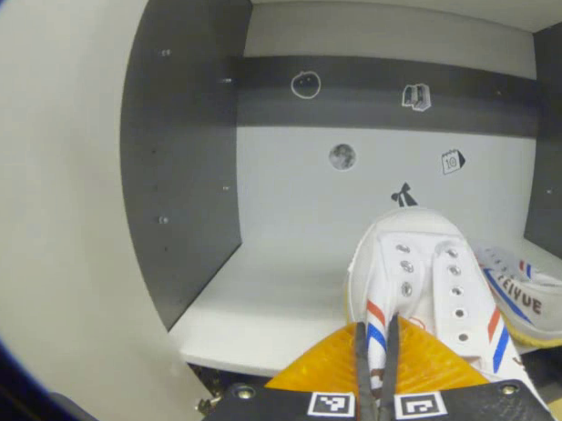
Looking at this photo, what's the depth of point (367, 73) (inches)? Just the number. -> 10.9
Which is further off, point (391, 84) or point (318, 206)? -> point (318, 206)
For point (323, 242) and point (335, 75), how much farther from the camera is the first (inches)? Just the number. -> 2.5
How far does the camera sit from point (383, 163) (inches)? Just the number. -> 12.1
Along the viewing direction, how far away is point (255, 40) (inches)? Just the number. -> 11.0
